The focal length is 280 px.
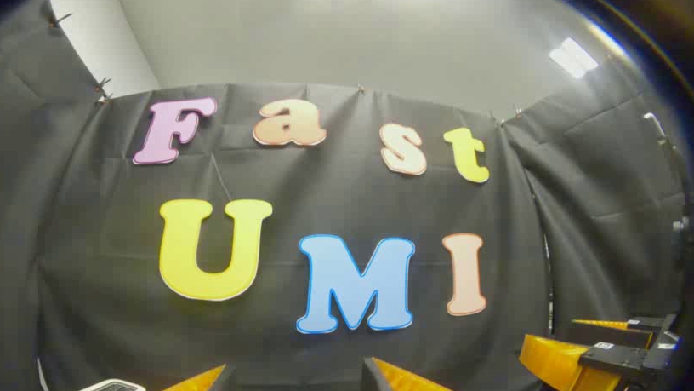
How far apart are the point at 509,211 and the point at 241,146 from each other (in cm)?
108.1

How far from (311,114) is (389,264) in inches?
26.51

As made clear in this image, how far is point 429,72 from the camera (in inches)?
95.63

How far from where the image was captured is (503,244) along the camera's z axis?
0.957 meters

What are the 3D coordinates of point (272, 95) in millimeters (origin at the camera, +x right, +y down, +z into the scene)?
(-277, -474, 1021)

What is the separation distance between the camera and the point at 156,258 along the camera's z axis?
65.5 cm

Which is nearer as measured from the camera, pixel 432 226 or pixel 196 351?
pixel 196 351

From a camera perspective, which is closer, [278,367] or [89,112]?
[278,367]

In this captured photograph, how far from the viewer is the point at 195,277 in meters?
0.657

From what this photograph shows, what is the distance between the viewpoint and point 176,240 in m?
0.688

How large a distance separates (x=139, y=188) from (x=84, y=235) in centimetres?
28.1

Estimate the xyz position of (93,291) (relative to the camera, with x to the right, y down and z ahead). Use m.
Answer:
(-0.794, 0.310, 0.528)

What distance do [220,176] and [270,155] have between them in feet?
0.615

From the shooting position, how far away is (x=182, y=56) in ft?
6.949

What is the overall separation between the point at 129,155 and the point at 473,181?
1344 mm

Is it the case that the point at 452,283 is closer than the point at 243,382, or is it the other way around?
the point at 243,382

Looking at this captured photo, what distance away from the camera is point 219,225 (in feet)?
2.479

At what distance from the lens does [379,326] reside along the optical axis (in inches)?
28.91

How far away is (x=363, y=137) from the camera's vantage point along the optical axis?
0.998 metres

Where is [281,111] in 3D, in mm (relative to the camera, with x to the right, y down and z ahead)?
(-237, -380, 995)

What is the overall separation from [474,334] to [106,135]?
1.683 m
